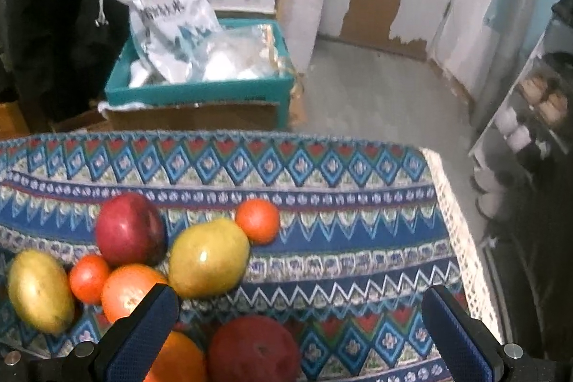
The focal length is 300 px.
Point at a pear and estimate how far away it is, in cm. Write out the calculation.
Pixel: (211, 252)
Opposite edges: (209, 221), (209, 297)
Apparent span = 297 - 221 = 76 px
Real span ≈ 6.3 cm
Distance = focal length * real span / apparent span = 300 * 6.3 / 76 = 24.9 cm
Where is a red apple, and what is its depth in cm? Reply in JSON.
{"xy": [254, 356], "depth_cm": 18.2}
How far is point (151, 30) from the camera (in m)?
0.435
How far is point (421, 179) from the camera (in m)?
0.347
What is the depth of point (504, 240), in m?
0.734
